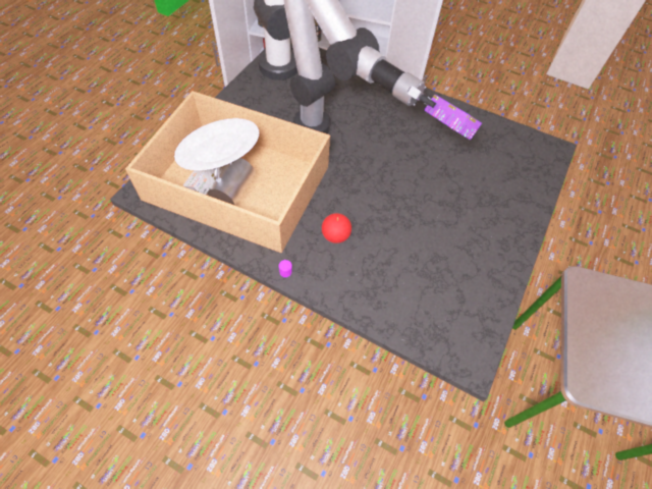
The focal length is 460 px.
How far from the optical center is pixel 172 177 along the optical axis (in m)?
1.217

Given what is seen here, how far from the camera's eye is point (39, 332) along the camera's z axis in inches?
68.02

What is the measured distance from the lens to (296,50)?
111.3 centimetres

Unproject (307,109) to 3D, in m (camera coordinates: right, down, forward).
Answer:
(-0.051, -0.368, 1.242)

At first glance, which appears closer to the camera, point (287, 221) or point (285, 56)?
point (287, 221)

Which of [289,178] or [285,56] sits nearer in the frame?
[289,178]

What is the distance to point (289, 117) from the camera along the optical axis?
4.447 ft

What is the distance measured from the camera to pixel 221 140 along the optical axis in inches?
46.01

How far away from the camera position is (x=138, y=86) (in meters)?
2.463

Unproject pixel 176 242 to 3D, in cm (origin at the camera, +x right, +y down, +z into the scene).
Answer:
(-64.0, -0.7, 195.6)

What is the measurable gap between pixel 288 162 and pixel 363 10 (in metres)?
1.073

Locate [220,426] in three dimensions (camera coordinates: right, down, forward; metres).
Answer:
(-0.365, 0.629, 1.577)

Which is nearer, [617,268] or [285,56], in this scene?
[285,56]

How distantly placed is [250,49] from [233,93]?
0.957m

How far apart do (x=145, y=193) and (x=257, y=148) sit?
32.8 cm

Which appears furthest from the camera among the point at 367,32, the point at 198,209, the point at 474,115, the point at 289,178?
the point at 474,115

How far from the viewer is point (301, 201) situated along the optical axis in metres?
1.113

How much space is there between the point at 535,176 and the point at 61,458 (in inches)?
67.95

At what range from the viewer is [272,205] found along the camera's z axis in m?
1.181

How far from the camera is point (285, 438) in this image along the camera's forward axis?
5.129 feet

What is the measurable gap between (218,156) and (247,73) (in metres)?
0.468

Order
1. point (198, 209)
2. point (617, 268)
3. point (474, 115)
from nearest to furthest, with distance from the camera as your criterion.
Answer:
point (198, 209) < point (474, 115) < point (617, 268)

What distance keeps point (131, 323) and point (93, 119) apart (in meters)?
1.178
